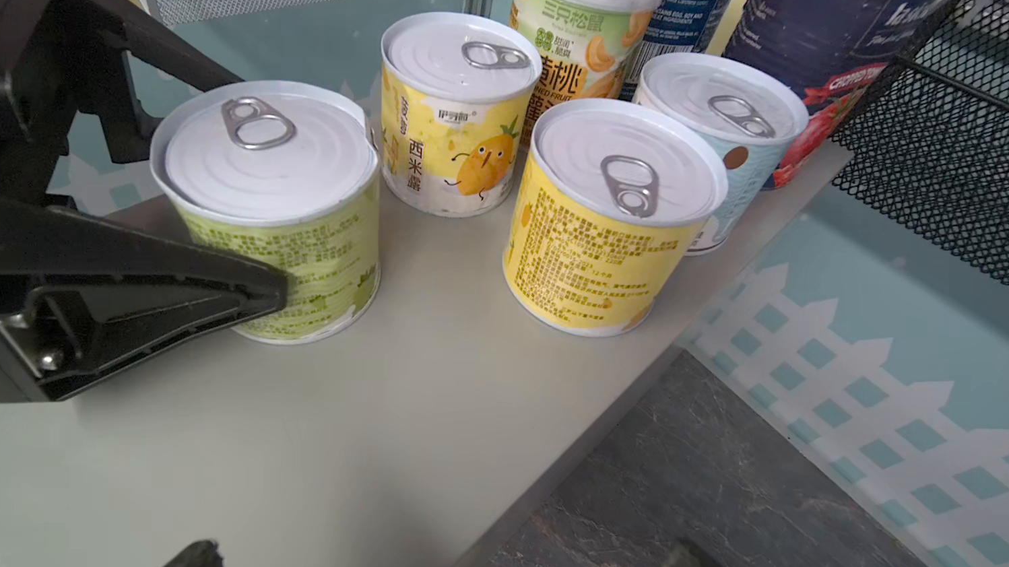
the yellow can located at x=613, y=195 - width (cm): 6.5
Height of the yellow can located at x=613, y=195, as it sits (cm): 6.2
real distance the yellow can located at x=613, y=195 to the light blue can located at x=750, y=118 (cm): 9.9
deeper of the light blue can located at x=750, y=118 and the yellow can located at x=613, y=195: light blue can
